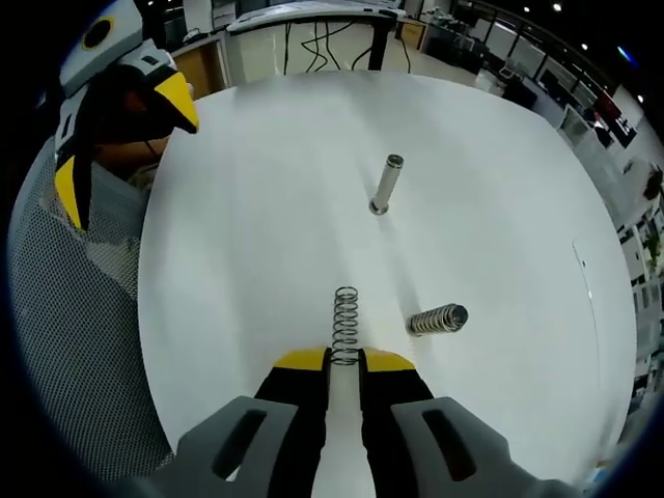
distance camera to the surface at x=316, y=180	197 mm
camera proximity the surface at x=346, y=427 vs the surface at x=465, y=254	the surface at x=346, y=427
d(the surface at x=346, y=427, the surface at x=389, y=226)	163 mm
farther target (the surface at x=312, y=113, the surface at x=352, y=316)	the surface at x=312, y=113
camera distance the surface at x=264, y=90 minus the surface at x=389, y=226	89 mm
